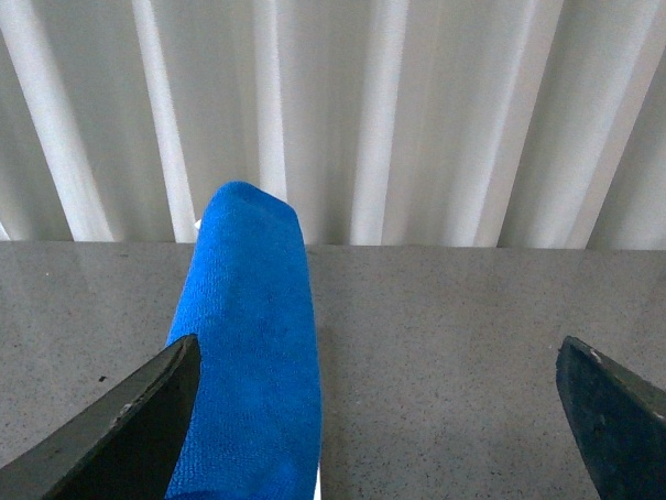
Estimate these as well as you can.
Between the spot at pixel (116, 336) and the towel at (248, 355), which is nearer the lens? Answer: towel at (248, 355)
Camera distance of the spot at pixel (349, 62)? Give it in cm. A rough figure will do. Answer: 58
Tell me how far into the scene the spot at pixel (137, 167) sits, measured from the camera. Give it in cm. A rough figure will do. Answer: 66
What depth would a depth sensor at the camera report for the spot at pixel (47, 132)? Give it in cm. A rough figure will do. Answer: 59
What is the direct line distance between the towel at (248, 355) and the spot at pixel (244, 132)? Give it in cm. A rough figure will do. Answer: 45
